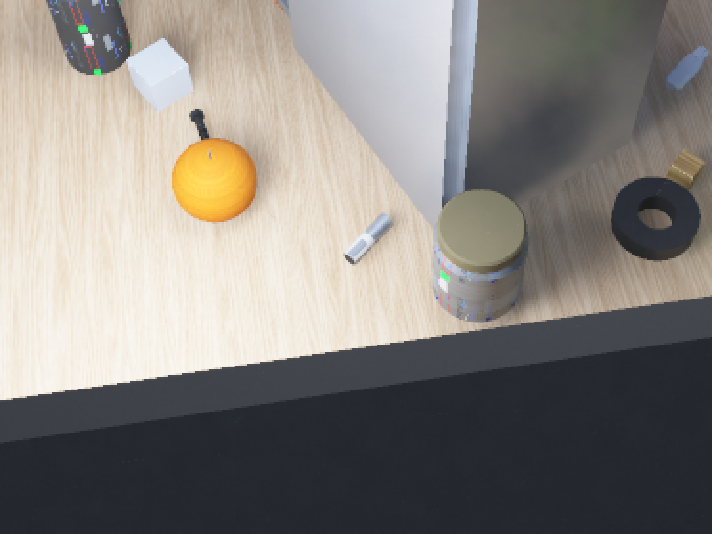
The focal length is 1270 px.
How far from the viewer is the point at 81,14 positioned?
1.087 meters

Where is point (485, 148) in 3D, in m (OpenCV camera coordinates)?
(0.099, -0.091, 0.968)

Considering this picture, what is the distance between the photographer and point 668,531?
83.6 cm

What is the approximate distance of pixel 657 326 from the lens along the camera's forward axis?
0.570 m

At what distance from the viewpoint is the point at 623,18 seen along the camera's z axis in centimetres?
92.9

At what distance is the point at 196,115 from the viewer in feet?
3.710

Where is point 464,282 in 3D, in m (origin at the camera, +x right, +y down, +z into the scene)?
(0.083, 0.012, 0.974)

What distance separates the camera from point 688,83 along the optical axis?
1144 millimetres

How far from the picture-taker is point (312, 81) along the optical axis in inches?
45.61

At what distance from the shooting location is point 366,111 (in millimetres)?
1077

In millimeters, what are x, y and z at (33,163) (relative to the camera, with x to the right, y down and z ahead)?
(-285, -92, 1124)

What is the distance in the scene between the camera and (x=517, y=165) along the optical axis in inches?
40.30
